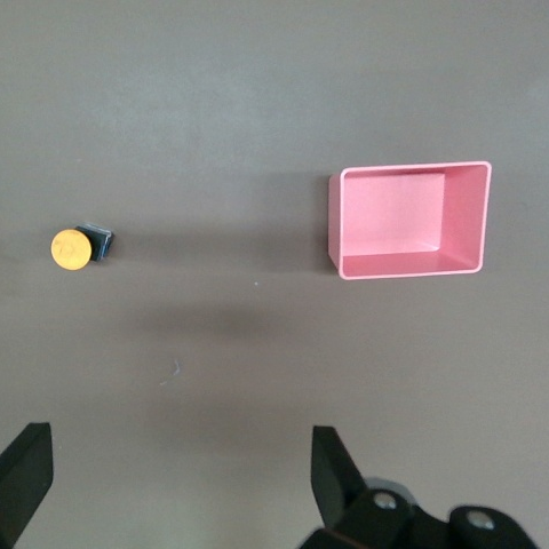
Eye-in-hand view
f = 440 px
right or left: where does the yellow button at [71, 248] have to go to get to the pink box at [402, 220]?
right
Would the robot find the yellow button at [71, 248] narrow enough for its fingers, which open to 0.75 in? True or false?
false
